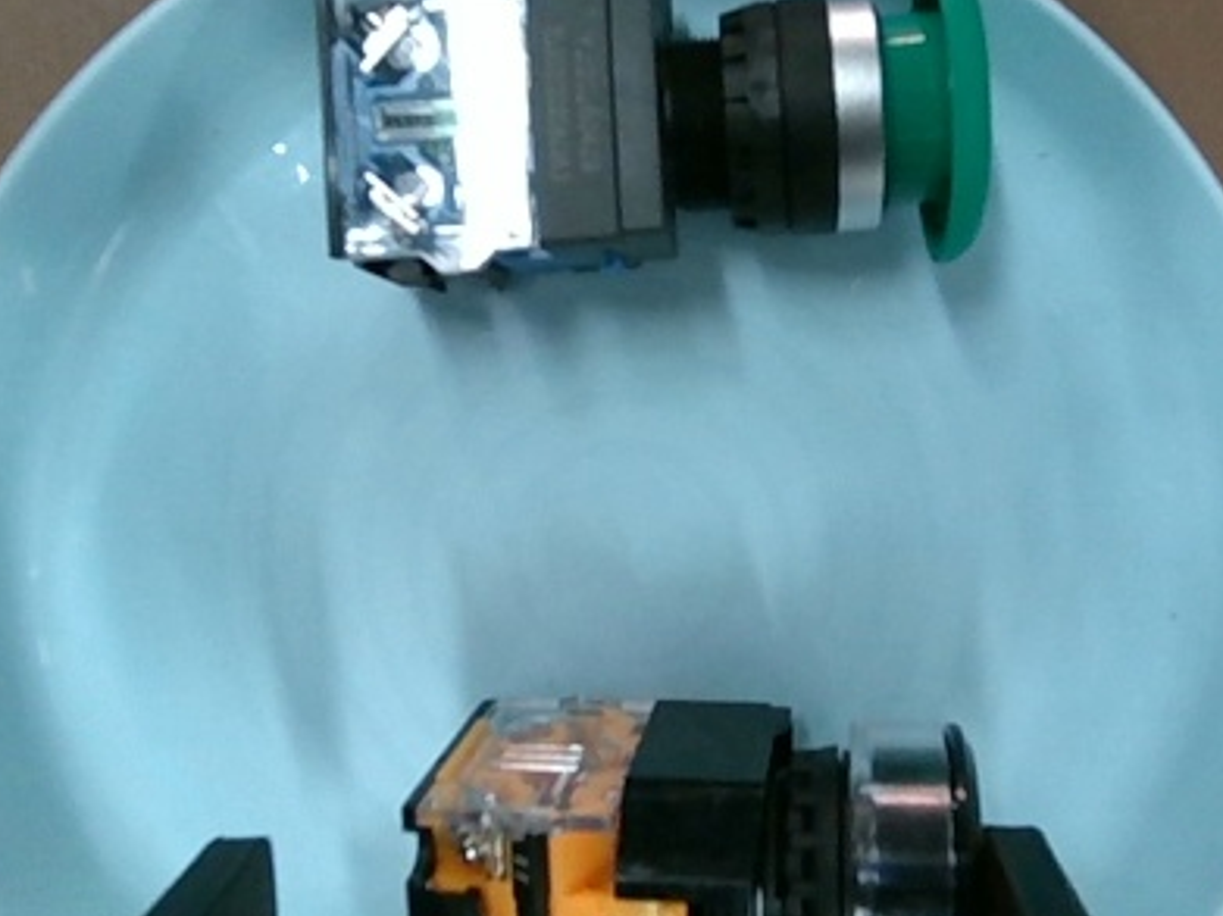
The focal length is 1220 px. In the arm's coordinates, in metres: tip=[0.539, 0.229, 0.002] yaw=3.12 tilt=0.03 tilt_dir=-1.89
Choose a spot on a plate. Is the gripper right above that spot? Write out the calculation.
Plate: at (245, 511)
Spot straight below the gripper: (634, 859)
Error right in the image ~ -0.054 m
Error up in the image ~ 0.048 m
Image right, in the arm's axes = (cos(yaw), sin(yaw)) = (cos(3.12), sin(3.12)) = (-1.000, 0.022)
Image up, in the arm's axes = (-sin(yaw), cos(yaw)) = (-0.022, -1.000)
Move = error right * image right + error up * image up = -0.054 * (-1.000, 0.022) + 0.048 * (-0.022, -1.000) = (0.053, -0.049) m
Target = tip + move = (0.539, 0.229) + (0.053, -0.049) = (0.592, 0.180) m
Length of the move = sqrt(0.053**2 + (-0.049)**2) = 0.072 m
Lined up (within 0.02 m)? 0.072 >= 0.02, so no
